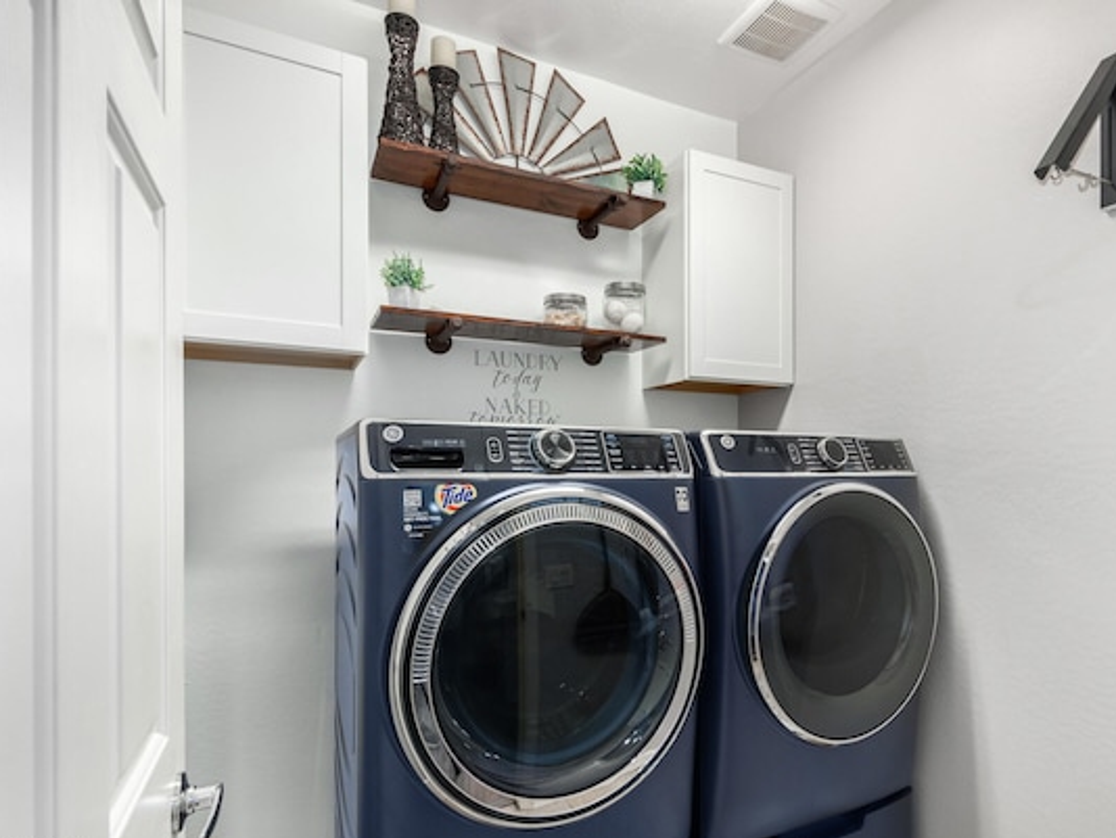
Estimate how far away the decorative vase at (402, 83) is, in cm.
171.6
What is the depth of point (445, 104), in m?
1.786
